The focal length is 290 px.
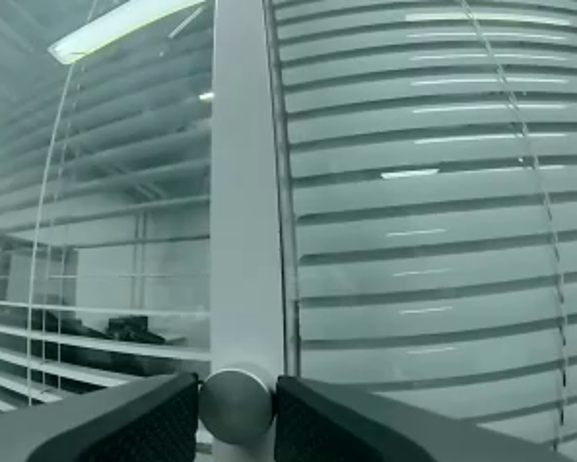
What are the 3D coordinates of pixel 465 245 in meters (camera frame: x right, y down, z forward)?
(0.092, 0.007, 0.144)

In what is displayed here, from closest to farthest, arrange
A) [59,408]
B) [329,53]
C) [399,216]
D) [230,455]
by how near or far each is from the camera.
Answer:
[59,408] < [230,455] < [399,216] < [329,53]

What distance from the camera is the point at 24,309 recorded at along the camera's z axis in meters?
0.179

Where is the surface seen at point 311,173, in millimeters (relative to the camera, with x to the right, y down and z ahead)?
(13, -32, 165)

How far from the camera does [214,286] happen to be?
0.127 meters

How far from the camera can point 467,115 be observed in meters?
0.160

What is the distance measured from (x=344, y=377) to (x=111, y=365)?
14.6 cm

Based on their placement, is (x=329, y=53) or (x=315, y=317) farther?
(x=329, y=53)

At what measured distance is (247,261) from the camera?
0.128 meters

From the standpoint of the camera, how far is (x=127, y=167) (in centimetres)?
19.1

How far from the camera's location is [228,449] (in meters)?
0.118

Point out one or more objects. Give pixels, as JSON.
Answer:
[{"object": "window post", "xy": [237, 142]}]

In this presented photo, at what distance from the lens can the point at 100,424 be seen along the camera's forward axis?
0.181 feet

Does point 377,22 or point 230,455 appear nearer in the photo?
point 230,455

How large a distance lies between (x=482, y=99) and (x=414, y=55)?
0.051 m

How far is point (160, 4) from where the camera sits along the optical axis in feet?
0.751

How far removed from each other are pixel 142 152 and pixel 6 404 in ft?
0.831

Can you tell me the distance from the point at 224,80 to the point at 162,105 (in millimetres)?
72
